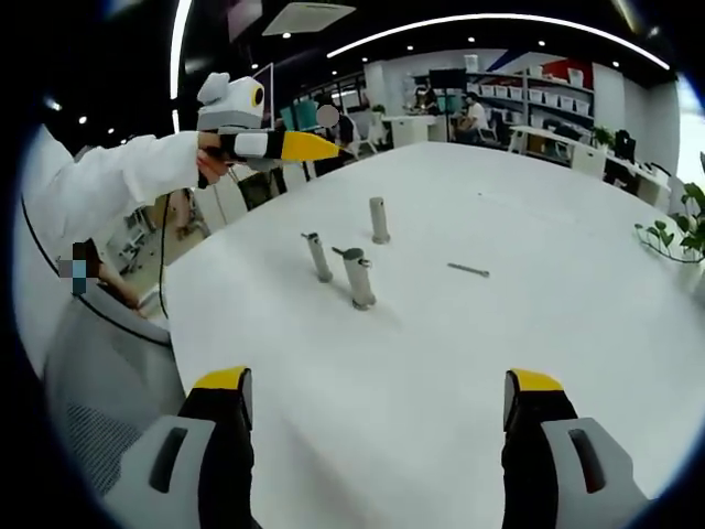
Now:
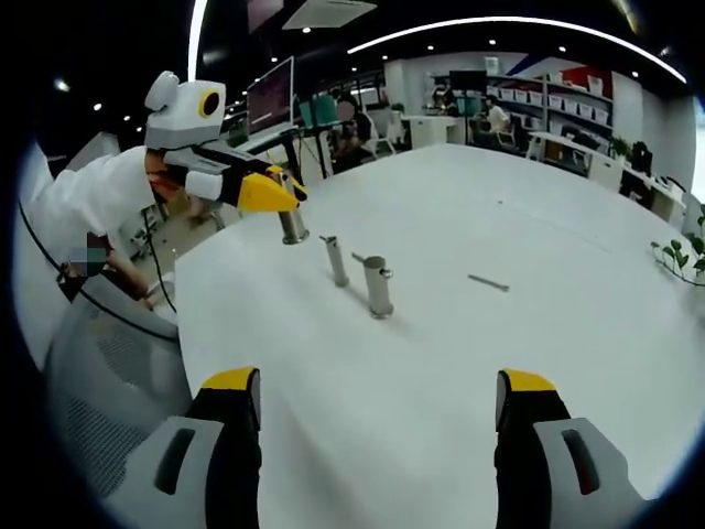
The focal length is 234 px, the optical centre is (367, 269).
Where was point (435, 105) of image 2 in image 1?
[416, 104]
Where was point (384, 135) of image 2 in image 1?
[366, 136]
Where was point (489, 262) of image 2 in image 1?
[470, 251]
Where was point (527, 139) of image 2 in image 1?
[508, 133]
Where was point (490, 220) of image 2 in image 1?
[470, 212]
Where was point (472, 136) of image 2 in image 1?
[453, 133]
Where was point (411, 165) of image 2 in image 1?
[393, 163]
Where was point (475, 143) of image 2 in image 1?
[457, 140]
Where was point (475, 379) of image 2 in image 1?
[460, 363]
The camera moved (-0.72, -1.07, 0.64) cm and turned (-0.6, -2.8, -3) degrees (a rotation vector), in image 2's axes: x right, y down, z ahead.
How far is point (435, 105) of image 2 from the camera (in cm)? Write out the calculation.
Match in image 1: (416, 104)
Lens distortion: too large to triangulate
Depth by eye ≈ 375.9 cm
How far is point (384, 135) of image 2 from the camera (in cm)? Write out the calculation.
Match in image 1: (366, 136)
Lens distortion: too large to triangulate
Depth by eye ≈ 240.9 cm
